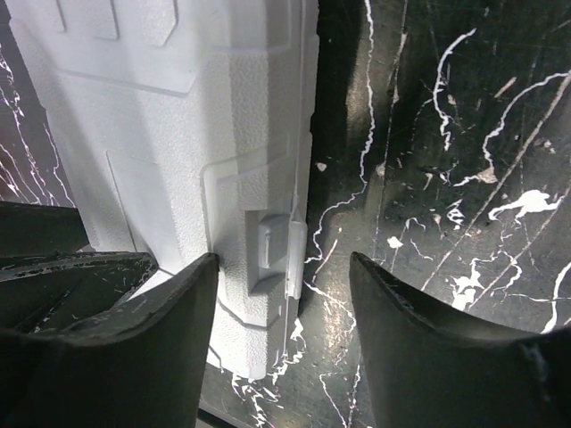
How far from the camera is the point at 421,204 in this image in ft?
0.481

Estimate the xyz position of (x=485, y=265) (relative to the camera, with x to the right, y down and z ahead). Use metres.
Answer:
(0.083, 0.020, 0.147)

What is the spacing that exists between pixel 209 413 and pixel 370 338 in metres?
0.338

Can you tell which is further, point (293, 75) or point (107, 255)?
point (107, 255)

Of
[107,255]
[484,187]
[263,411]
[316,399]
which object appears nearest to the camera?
[484,187]

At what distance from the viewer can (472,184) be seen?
0.437ft

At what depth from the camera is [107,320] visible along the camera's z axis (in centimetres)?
7.8

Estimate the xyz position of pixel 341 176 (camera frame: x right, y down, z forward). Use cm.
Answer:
(2.3, -1.8, 15.7)

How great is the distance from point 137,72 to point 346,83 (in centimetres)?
7.5

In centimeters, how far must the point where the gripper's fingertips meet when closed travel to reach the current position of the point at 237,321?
3.7

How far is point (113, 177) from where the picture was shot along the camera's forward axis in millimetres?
150

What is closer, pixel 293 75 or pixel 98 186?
pixel 293 75

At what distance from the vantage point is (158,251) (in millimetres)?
164

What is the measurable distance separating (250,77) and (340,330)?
160 millimetres

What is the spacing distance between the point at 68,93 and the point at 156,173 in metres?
0.048

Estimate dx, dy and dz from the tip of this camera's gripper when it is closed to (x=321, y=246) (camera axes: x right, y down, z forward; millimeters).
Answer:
(19, -4, 34)

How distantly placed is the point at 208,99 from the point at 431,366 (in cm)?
9.1

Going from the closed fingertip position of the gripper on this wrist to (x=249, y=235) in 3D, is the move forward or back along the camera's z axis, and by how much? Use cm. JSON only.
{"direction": "back", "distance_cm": 2.0}

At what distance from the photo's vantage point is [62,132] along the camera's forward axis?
152 mm

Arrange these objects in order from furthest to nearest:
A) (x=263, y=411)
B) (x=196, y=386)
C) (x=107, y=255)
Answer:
(x=263, y=411), (x=107, y=255), (x=196, y=386)

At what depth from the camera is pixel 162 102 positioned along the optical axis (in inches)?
4.48

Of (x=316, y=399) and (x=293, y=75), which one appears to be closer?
(x=293, y=75)

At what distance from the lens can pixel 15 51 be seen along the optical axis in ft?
0.703

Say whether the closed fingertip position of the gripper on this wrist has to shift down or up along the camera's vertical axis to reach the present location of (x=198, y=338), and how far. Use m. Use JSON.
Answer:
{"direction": "down", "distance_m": 0.019}

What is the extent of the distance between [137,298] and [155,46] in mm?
74

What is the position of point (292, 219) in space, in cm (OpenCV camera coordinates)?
(0.1, 0.1, 13.9)

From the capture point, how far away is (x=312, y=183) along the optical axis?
0.544ft
